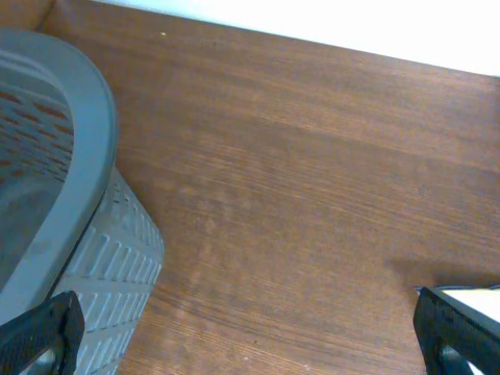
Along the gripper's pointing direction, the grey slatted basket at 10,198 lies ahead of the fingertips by 29 cm.
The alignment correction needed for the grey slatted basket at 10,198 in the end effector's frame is 30 cm left and 12 cm down.
